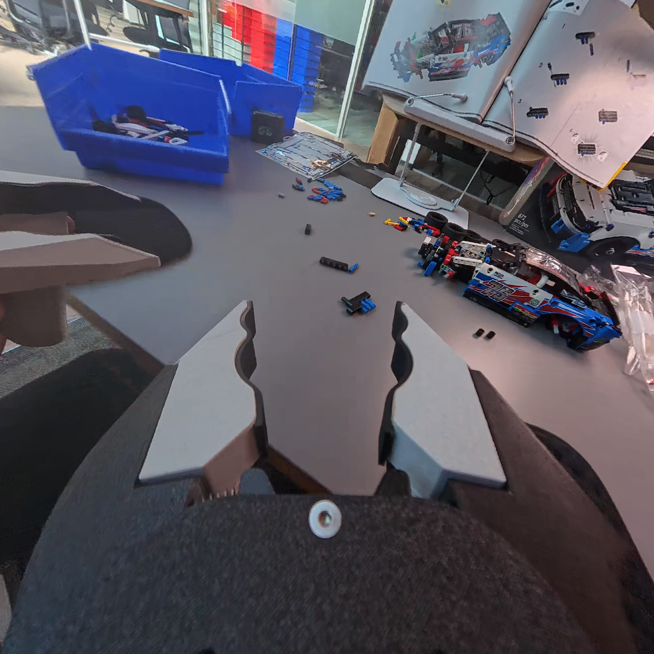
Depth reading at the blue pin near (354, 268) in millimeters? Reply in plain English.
The distance from the camera to the blue pin near (354, 268) comes out to 373 millimeters.
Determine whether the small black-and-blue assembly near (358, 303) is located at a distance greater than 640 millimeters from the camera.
No.
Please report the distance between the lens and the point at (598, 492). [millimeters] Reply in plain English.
The point at (598, 492) lies at roughly 211 millimeters from the camera.
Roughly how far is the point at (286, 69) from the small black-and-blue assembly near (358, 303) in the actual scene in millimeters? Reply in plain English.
Measured in 3D, the distance from the point at (286, 69) to the small black-and-blue assembly near (358, 303) is 5369 millimeters.
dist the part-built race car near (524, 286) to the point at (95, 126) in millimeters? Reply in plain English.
Taking depth into account, the part-built race car near (524, 286) and the point at (95, 126) are 676 millimeters apart.
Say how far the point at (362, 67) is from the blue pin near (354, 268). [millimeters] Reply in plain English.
The estimated distance from the blue pin near (354, 268) to the point at (362, 67) is 4916 millimeters.
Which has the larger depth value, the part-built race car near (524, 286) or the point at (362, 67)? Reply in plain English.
Comparing the point at (362, 67) and the part-built race car near (524, 286), the more distant object is the point at (362, 67).
